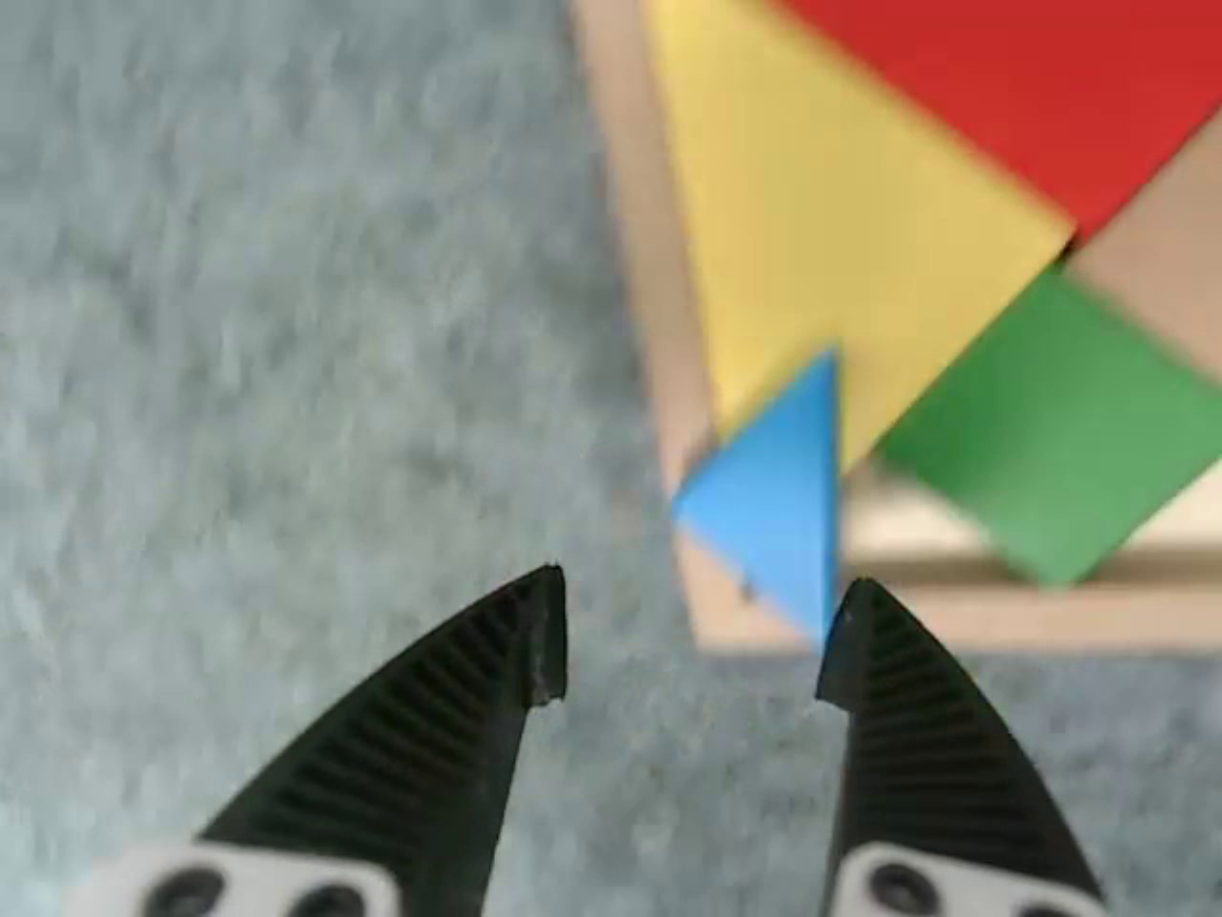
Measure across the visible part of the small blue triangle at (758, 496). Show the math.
Actual size ≈ 2.6 cm
Edge pixels: (674, 496), (839, 496)
Size in the image = 839 − 674 = 165 px
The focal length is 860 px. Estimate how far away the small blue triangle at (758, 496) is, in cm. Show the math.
Distance from the camera = focal length × actual size ÷ size in the image = 860 × 2.6 ÷ 165 = 13.6 cm
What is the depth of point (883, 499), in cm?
14.0
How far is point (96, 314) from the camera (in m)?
0.178
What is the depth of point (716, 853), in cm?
18.4
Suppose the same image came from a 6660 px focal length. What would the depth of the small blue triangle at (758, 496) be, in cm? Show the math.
Distance from the camera = focal length × actual size ÷ size in the image = 6660 × 2.6 ÷ 165 = 104.9 cm
